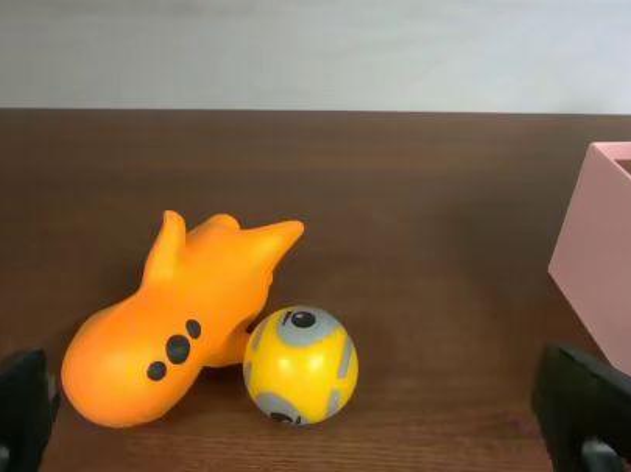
**Suppose two grippers wait at opposite side edges of the image. Which one, right or left, has the shorter reach to the orange toy?**
left

**If the yellow ball were in the middle of the frame, which direction, right or left, would the camera turn to put the orange toy there instead?**
left

